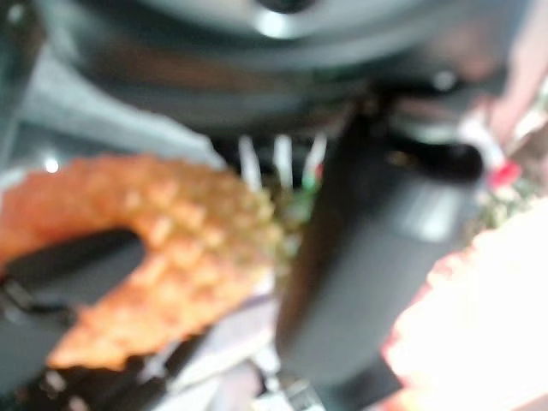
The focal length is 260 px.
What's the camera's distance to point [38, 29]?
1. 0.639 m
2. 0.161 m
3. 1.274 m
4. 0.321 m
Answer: 2
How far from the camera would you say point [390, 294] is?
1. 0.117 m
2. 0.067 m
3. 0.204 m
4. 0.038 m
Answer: 2
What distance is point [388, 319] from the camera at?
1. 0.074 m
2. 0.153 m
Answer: 1
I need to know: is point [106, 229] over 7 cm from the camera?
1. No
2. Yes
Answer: 2
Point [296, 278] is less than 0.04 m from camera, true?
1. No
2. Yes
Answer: 1
